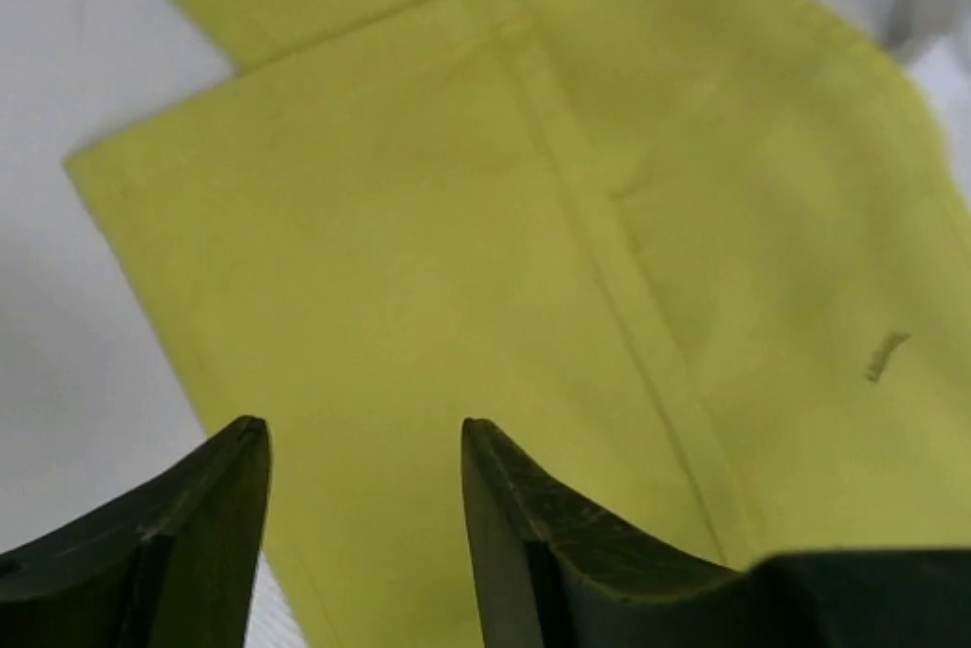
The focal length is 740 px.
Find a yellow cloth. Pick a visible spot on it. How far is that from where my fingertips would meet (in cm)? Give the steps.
Where the fingertips would meet: pixel (363, 430), depth ~ 14.9 cm
Yellow cloth: pixel (673, 245), depth ~ 29.9 cm
Ahead = object depth - fingertip depth = 29.9 - 14.9 = 15.0 cm
Right of the fingertips ~ 12.1 cm
Down from the fingertips ~ -5.9 cm
Distance = sqrt(ahead**2 + right**2 + down**2) = sqrt(15.0**2 + 12.1**2 + (-5.9)**2) = 20.2 cm
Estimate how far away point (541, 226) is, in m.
0.299
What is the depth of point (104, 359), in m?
0.287
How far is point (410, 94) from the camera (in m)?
0.289
